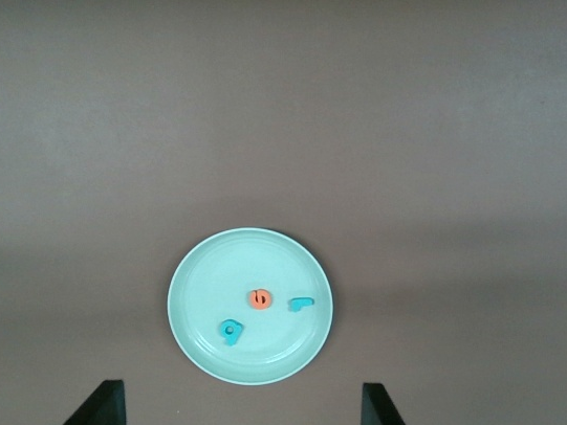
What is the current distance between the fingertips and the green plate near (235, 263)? roughly 13.2 in
